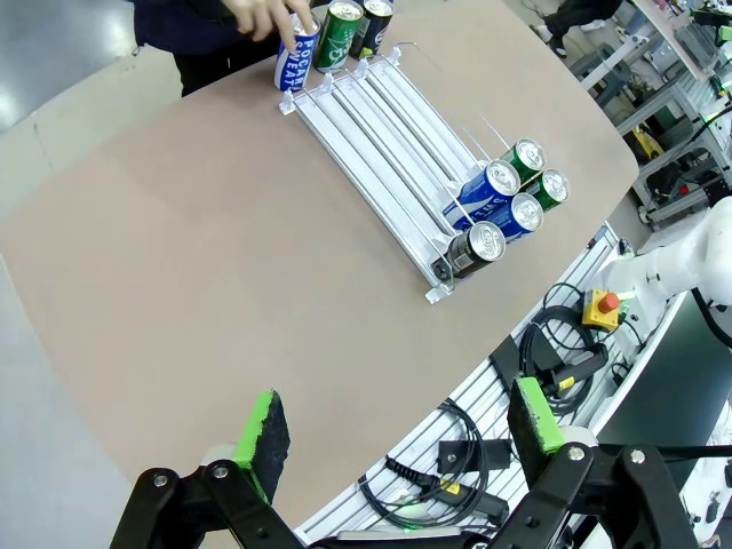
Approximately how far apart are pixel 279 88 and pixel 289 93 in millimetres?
46

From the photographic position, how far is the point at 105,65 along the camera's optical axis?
1.439m

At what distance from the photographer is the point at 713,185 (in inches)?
64.25

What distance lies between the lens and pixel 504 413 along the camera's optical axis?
74.1 centimetres

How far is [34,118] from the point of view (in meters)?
1.292

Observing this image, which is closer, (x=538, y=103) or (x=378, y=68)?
(x=378, y=68)

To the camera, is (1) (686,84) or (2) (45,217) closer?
(2) (45,217)

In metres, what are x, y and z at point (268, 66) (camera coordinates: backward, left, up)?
(-0.609, 0.159, 0.350)

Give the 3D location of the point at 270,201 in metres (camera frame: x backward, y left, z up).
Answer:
(-0.556, 0.130, 0.107)

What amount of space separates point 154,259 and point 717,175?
8.711 feet

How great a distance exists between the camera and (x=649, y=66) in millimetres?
2657

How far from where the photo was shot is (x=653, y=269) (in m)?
0.738

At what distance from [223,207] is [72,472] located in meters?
1.094

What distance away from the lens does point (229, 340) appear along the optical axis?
49.9 cm

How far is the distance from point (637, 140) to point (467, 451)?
2.112 m

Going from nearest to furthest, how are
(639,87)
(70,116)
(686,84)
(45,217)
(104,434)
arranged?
1. (104,434)
2. (45,217)
3. (70,116)
4. (686,84)
5. (639,87)

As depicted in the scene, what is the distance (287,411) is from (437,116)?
52.7 cm

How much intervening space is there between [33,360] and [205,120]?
105.8cm

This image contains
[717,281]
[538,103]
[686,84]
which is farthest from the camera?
[686,84]

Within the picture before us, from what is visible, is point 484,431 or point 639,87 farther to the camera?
point 639,87

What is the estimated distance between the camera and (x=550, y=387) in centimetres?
73.6

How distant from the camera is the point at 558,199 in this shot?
0.521 metres

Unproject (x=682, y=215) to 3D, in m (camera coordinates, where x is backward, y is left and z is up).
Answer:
(-1.860, -1.807, 0.366)
